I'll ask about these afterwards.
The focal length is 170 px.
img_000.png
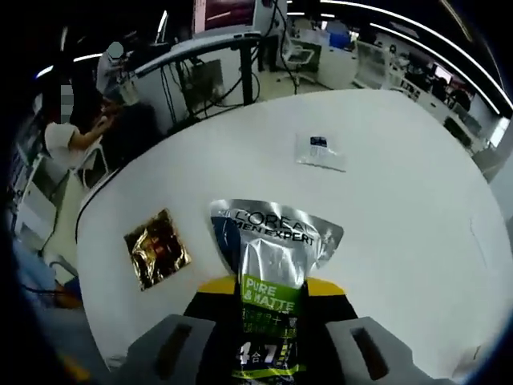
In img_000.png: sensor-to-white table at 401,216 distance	0.149 m
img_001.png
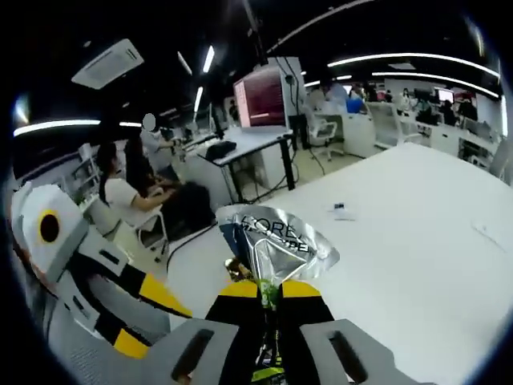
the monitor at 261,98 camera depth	0.518 m
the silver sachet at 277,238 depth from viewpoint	0.114 m
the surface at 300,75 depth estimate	3.596 m
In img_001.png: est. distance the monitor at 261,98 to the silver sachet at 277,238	0.561 m
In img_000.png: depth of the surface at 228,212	0.137 m
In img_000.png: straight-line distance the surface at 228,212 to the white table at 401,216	0.186 m
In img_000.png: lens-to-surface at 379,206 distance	0.156 m
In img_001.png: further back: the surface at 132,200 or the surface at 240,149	The surface at 132,200
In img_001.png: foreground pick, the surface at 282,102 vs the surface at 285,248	The surface at 285,248
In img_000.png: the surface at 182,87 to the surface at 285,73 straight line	1.943 m
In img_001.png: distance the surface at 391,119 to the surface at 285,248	1.801 m
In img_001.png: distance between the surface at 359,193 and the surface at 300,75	4.710 m
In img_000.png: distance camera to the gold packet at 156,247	0.129 m
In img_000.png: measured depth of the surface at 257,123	0.228 m
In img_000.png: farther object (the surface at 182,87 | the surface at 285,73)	The surface at 285,73
